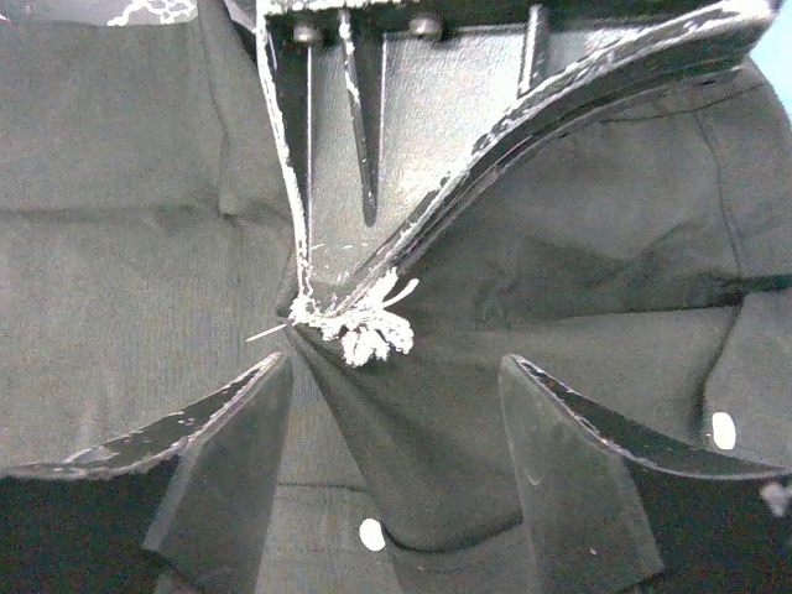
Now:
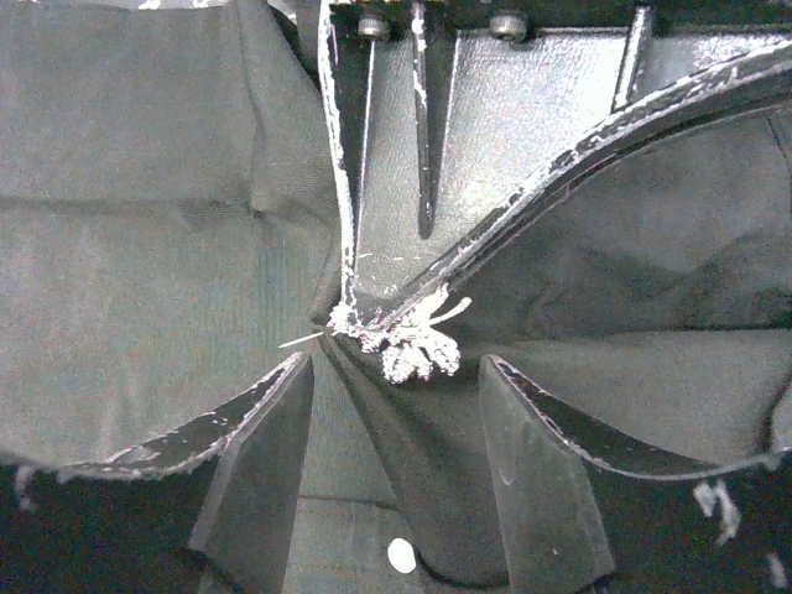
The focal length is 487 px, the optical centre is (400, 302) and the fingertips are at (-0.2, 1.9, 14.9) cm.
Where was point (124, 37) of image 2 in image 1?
[93, 52]
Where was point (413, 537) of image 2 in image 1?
[383, 516]
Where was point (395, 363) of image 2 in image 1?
[355, 347]
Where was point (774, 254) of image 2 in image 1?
[706, 241]
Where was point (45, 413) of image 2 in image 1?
[24, 415]
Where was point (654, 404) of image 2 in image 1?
[602, 381]
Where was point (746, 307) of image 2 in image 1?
[683, 290]
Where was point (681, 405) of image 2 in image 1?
[626, 380]
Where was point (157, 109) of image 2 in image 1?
[128, 120]
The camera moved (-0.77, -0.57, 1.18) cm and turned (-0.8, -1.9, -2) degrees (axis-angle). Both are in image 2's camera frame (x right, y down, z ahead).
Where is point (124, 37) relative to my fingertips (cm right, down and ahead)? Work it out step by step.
Match in image 1: (93, 52)
Lens distortion: small
Corrected for the turn = (93, 52) rotated by (0.8, 1.9, 2) degrees = (122, 38)
Parallax in x = 122 - 124 = -2 px, too small to triangulate
Estimated depth ≈ 20.8 cm
Right of the camera ≈ -12.0 cm
Down from the camera ≈ -11.5 cm
Offset = (right, down, depth) - fingertips = (-12.0, -11.5, 20.8) - (-0.2, 1.9, 14.9) = (-11.8, -13.4, 5.9) cm
Would closing now pinch that exact spot? no
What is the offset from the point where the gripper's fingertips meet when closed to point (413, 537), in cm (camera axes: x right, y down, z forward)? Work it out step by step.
Match in image 1: (383, 516)
Lens distortion: small
Corrected for the turn = (383, 516) rotated by (0.8, 1.9, 2) degrees = (392, 507)
Parallax in y = 507 - 537 = -30 px
Pixels from centre = 507 - 302 = 205 px
Depth = (focal length · move down - pixels from centre · move ahead) / parallax = (487 · (-0.57) - 205 · 1.18) / (-30) = (-277.59 - 241.9) / (-30) = -519.49 / (-30) = 17.3 cm
Right of the camera = (x - centre x) · depth / focal length = (413 - 400) · 17.3 / 487 = 0.5 cm
Down from the camera = (y - centre y) · depth / focal length = (537 - 302) · 17.3 / 487 = 8.3 cm
Offset = (right, down, depth) - fingertips = (0.5, 8.3, 17.3) - (-0.2, 1.9, 14.9) = (0.7, 6.4, 2.4) cm
Would closing now pinch that exact spot? no
